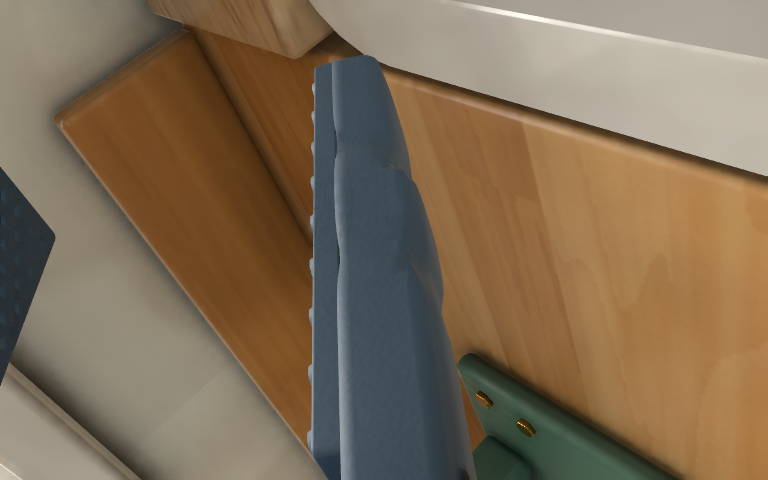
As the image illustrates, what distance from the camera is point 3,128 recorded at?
0.297m

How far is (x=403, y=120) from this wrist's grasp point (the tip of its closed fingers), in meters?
0.108

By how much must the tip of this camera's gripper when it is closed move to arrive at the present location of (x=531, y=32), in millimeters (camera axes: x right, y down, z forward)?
(44, -25, 35)

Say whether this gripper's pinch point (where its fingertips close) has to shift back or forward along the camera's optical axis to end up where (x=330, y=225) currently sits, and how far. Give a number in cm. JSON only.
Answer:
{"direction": "back", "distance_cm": 3.8}

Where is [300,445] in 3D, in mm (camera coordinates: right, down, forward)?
(-55, 136, 488)

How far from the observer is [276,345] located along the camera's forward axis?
1.381ft

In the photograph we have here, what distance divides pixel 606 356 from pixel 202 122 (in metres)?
0.205

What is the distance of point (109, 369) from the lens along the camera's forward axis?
1.212 ft

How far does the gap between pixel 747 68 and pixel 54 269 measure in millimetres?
295

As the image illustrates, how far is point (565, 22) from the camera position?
0.161m

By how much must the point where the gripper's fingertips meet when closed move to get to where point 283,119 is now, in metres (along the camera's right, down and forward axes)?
(-0.033, -0.029, 0.182)

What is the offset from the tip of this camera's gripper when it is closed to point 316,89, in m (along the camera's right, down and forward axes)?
(-0.001, -0.002, -0.014)

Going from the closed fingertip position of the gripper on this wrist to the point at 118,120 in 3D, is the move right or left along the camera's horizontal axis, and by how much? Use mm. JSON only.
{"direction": "left", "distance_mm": 103}

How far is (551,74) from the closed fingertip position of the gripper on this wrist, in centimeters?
6.6

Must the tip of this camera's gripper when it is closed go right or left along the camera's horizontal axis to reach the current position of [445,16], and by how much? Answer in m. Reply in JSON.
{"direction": "right", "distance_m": 0.026}

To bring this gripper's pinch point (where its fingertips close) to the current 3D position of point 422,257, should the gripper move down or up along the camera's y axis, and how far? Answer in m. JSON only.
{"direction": "down", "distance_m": 0.025}

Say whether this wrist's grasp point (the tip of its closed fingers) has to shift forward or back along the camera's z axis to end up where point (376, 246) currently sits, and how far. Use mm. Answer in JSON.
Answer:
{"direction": "back", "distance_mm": 43}

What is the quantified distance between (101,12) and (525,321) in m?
0.214

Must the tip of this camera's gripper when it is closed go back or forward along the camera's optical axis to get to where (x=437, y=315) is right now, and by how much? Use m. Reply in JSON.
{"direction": "back", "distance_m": 0.048}

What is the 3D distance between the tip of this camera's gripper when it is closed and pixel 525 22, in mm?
61
